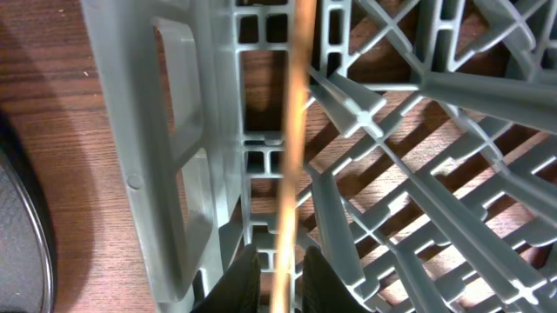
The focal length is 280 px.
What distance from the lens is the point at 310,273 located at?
0.240 feet

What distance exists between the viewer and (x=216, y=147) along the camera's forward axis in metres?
0.114

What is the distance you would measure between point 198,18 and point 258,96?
0.067 meters

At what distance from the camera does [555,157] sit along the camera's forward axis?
0.146 m

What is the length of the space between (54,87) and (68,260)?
0.130 m

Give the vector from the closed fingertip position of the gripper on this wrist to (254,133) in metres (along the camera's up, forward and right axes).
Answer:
(0.047, 0.058, -0.011)

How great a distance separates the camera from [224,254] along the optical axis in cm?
12.8

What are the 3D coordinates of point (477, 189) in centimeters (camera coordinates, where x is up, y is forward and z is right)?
(-2.0, 16.6, 11.9)

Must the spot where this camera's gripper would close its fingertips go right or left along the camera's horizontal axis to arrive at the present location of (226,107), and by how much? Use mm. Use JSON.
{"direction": "left", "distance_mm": 22}

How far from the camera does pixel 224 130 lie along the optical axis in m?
0.123

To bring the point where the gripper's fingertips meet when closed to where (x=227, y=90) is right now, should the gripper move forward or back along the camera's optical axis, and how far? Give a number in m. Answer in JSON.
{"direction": "forward", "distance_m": 0.036}

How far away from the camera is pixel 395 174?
17.3cm

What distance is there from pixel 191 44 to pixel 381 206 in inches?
5.15

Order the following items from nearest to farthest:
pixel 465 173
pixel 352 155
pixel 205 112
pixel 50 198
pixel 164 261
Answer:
pixel 164 261, pixel 205 112, pixel 352 155, pixel 465 173, pixel 50 198

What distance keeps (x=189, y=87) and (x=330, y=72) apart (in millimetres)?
72

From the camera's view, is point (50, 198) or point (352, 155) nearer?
point (352, 155)

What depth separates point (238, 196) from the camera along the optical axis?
148 millimetres

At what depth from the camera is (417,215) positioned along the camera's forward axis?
18.3 centimetres

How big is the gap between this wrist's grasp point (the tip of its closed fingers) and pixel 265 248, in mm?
83

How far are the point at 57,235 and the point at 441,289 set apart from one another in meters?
0.268

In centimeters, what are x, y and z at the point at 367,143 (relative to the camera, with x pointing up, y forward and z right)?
(0.6, 14.5, 4.7)

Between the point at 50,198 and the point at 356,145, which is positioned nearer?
the point at 356,145

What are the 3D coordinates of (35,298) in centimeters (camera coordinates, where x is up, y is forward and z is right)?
(-11.3, 22.1, -19.0)

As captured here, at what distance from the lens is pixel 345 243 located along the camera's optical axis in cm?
12.9

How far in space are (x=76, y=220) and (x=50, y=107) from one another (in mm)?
80

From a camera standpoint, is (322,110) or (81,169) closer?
(322,110)

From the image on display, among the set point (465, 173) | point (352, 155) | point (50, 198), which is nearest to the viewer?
point (352, 155)
